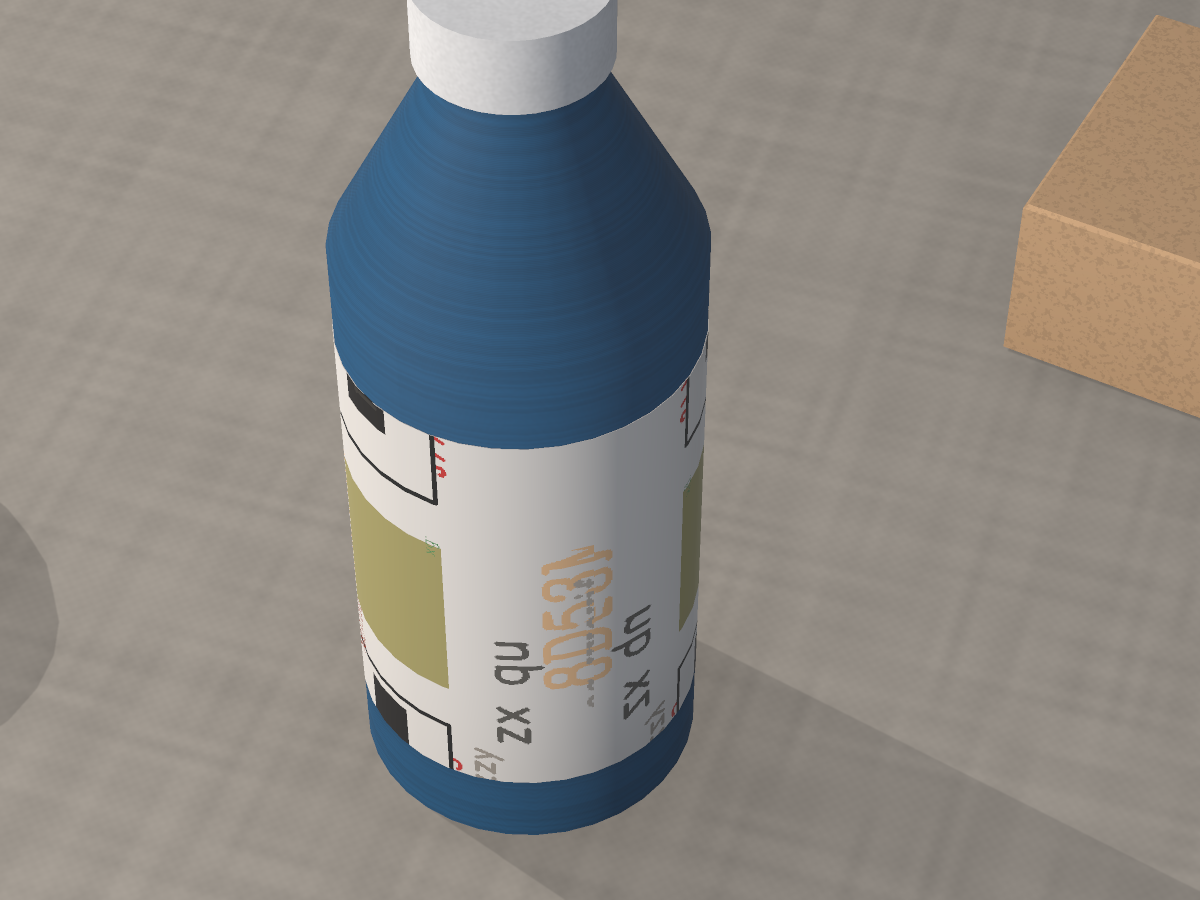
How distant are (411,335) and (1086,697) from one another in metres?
0.166

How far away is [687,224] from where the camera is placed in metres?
0.427

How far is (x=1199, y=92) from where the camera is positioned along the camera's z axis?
578 mm

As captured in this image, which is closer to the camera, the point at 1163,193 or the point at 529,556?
the point at 529,556

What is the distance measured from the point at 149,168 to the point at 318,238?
45 mm

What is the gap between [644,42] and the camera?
0.653 meters

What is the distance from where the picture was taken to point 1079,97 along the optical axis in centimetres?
63.9

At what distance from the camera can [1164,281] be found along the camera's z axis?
54.8 cm

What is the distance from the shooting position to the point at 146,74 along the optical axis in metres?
0.645

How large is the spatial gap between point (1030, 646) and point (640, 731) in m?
0.084

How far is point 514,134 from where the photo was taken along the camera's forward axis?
1.323 ft

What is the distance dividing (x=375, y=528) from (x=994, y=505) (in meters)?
0.148

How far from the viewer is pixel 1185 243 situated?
1.790ft

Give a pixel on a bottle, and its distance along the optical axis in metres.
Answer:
[523, 421], 0.422 metres

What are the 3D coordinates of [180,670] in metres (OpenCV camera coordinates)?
(-0.077, 0.041, 0.521)

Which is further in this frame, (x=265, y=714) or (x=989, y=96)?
(x=989, y=96)

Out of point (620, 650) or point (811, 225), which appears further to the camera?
point (811, 225)

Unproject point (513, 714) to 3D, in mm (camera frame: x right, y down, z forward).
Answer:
(-14, 44, 471)
